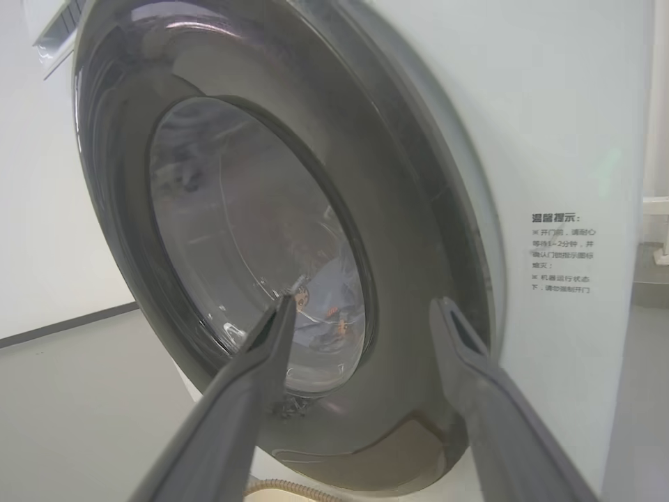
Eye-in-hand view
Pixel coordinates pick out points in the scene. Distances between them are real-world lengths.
From pixel [564, 257] to pixel [382, 453] it is 19.9 centimeters.
The camera is separated from pixel [382, 453] by 26.1 centimeters.
Comparing pixel [564, 257] and pixel [155, 439], the more distant object is pixel [155, 439].
Between pixel [392, 397] and pixel [28, 123], the more distant from the lens is pixel [28, 123].
The camera depth at pixel [86, 110] is 33.0 centimeters.
